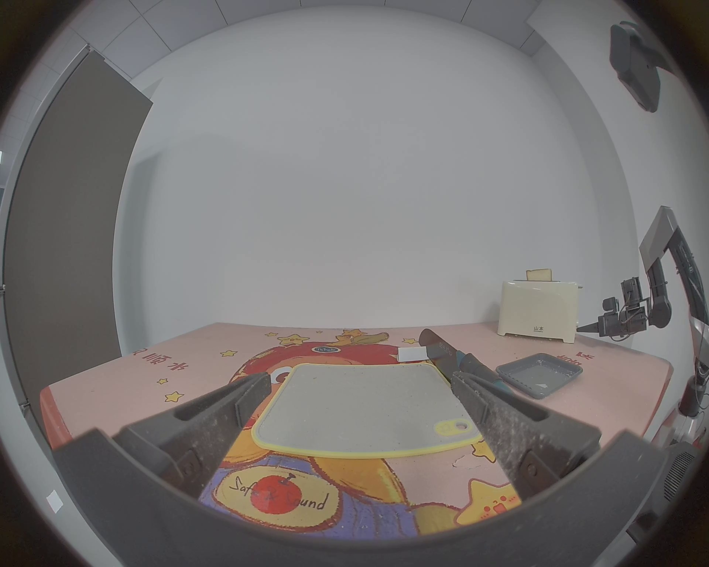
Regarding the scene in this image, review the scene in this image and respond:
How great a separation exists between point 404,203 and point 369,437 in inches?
24.72

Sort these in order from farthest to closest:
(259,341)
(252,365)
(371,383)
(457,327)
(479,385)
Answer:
(457,327)
(259,341)
(252,365)
(371,383)
(479,385)

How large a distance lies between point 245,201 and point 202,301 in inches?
15.42

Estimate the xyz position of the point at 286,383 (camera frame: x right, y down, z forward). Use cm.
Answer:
(-10.5, 15.8, 27.3)

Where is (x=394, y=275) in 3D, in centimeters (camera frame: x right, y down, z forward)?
(13.1, -2.4, 60.8)

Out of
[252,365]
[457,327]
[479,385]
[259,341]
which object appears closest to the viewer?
[479,385]

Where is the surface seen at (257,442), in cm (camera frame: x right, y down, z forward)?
(-9.9, 16.3, 14.9)

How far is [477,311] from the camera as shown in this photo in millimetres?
617

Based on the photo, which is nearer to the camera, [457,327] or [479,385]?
[479,385]

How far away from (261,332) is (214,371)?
0.252 meters

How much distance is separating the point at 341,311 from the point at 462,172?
671 millimetres

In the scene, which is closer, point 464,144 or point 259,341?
point 259,341

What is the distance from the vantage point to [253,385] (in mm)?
81

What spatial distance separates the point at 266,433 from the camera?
16.3 cm

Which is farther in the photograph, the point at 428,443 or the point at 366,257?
the point at 366,257

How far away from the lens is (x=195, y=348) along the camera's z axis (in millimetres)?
365

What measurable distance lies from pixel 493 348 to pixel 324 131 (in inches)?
33.60

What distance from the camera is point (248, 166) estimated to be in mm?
583

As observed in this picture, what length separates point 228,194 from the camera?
1.919 feet

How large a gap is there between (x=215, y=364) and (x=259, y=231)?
1.438ft

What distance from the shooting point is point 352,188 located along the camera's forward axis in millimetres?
595

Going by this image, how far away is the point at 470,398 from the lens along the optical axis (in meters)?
0.078

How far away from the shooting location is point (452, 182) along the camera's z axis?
1.980 feet
